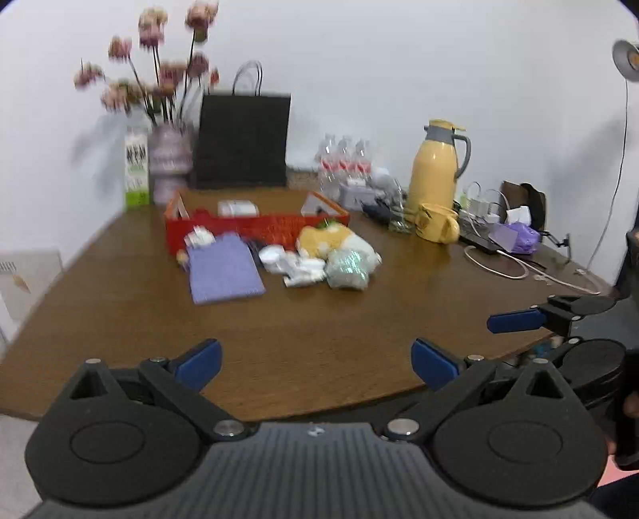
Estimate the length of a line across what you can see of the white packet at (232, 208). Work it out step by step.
Physical span ≈ 8.9 cm
Endpoints: (217, 208), (257, 208)
Span in the image = 257 - 217 = 40 px
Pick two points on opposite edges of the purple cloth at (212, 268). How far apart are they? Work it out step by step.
Physical span ≈ 9.9 cm
Endpoints: (188, 273), (255, 262)
Span in the image = √((255 - 188)² + (273 - 262)²) = 68 px
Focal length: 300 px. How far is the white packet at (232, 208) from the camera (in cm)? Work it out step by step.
Distance from the camera = focal length · physical span / span in the image = 300 · 8.9 / 40 = 66.8 cm
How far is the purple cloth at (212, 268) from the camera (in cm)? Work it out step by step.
Distance from the camera = focal length · physical span / span in the image = 300 · 9.9 / 68 = 43.7 cm
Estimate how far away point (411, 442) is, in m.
0.06
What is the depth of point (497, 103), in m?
1.02
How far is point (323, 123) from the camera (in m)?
0.89
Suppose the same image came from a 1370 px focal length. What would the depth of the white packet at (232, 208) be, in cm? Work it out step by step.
Distance from the camera = focal length · physical span / span in the image = 1370 · 8.9 / 40 = 304.8 cm
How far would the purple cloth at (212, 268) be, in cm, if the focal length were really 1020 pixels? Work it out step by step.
Distance from the camera = focal length · physical span / span in the image = 1020 · 9.9 / 68 = 148.5 cm
